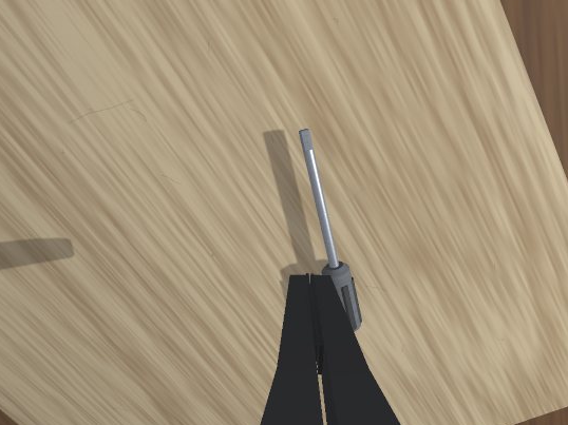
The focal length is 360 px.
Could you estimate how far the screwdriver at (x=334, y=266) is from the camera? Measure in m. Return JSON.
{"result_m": 0.202}
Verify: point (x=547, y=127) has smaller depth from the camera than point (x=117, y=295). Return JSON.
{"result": true}
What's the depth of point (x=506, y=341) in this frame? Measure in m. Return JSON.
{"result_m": 0.228}
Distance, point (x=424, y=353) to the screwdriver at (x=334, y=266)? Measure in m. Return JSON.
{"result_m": 0.096}
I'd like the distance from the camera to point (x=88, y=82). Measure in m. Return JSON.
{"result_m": 0.185}
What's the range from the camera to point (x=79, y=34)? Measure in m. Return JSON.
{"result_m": 0.177}
